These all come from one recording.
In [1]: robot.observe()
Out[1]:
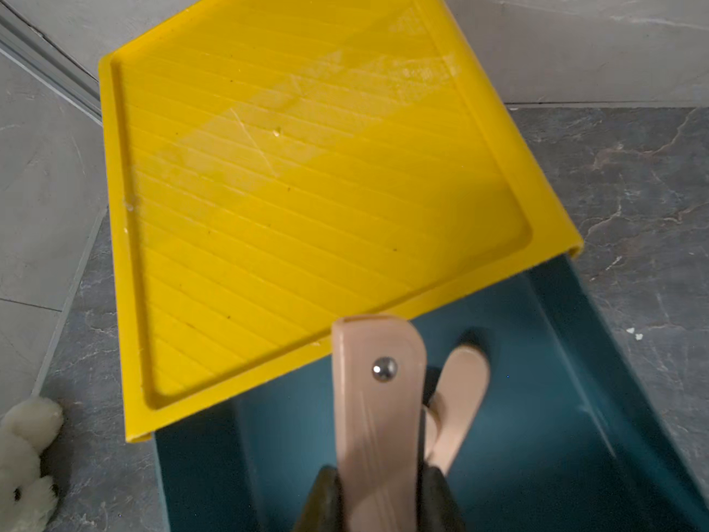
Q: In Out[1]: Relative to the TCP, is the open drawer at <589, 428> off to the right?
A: Yes.
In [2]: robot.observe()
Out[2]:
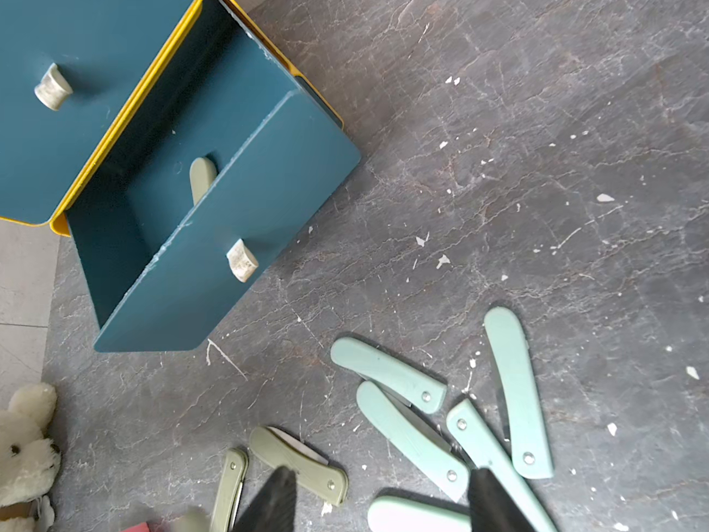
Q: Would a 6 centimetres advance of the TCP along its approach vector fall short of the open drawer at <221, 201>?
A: Yes.
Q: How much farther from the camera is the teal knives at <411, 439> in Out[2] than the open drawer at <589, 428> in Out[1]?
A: 8.8 centimetres.
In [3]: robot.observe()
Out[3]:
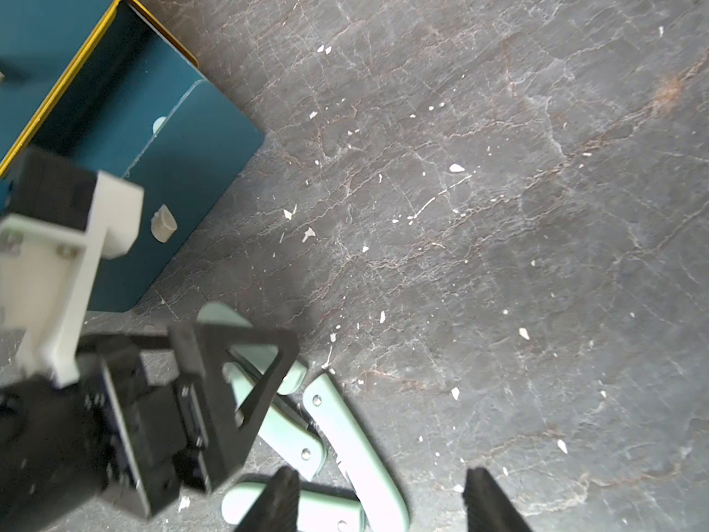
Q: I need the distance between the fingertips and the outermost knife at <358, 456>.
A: 13.2 centimetres.
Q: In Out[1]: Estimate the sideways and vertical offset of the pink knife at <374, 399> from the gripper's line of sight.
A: 0.3 centimetres to the left, then 2.9 centimetres up.
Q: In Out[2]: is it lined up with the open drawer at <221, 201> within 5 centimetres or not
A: No.
